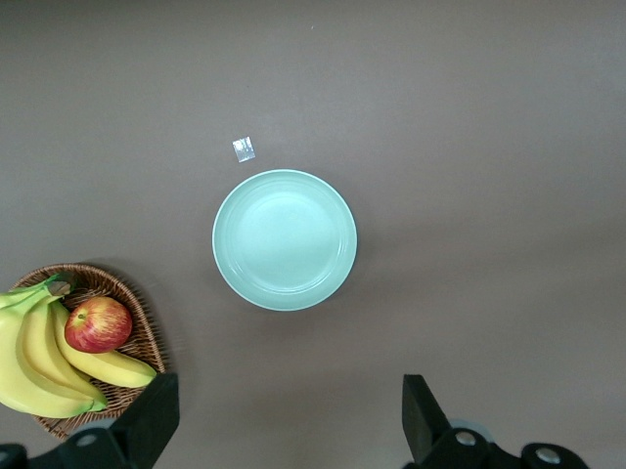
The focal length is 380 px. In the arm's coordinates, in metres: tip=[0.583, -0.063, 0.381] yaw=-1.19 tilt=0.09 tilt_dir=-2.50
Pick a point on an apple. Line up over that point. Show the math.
Apple: at (99, 326)
Where the gripper would land: (302, 234)
Offset right in the image ≈ -0.263 m
Offset up in the image ≈ -0.102 m
Image right, in the arm's axes = (cos(yaw), sin(yaw)) = (cos(-1.19), sin(-1.19)) = (0.372, -0.928)
Image up, in the arm's axes = (-sin(yaw), cos(yaw)) = (0.928, 0.372)
Move = offset right · image right + offset up · image up = -0.263 · (0.372, -0.928) + (-0.102) · (0.928, 0.372) = (-0.192, 0.206) m
Goal = tip + move = (0.583, -0.063) + (-0.192, 0.206) = (0.391, 0.143) m
Length of the move = √((-0.192)² + 0.206²) = 0.282 m
Already lined up (within 0.02 m)? 0.282 ≥ 0.02, so no
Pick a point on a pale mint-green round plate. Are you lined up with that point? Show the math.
Pale mint-green round plate: at (284, 229)
Where the gripper would land: (302, 234)
Offset right in the image ≈ -0.026 m
Offset up in the image ≈ 0.008 m
Image right, in the arm's axes = (cos(yaw), sin(yaw)) = (cos(-1.19), sin(-1.19)) = (0.372, -0.928)
Image up, in the arm's axes = (-sin(yaw), cos(yaw)) = (0.928, 0.372)
Move = offset right · image right + offset up · image up = -0.026 · (0.372, -0.928) + 0.008 · (0.928, 0.372) = (-0.002, 0.027) m
Goal = tip + move = (0.583, -0.063) + (-0.002, 0.027) = (0.581, -0.036) m
Length of the move = √((-0.002)² + 0.027²) = 0.027 m
Lined up (within 0.02 m)? 0.027 ≥ 0.02, so no
